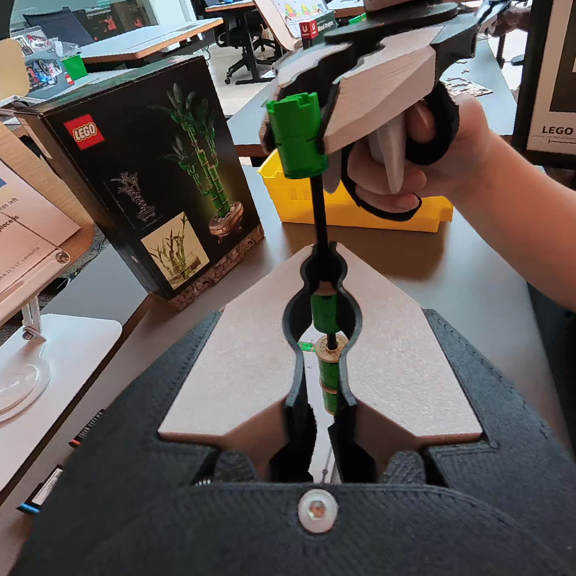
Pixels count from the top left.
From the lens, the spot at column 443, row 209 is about 44.8cm away.
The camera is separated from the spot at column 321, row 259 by 12.9cm.
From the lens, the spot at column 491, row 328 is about 35.8cm away.
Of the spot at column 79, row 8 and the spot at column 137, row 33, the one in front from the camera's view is the spot at column 137, row 33.
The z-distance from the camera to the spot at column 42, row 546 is 5.6cm.
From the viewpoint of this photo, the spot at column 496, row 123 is 66.1cm away.
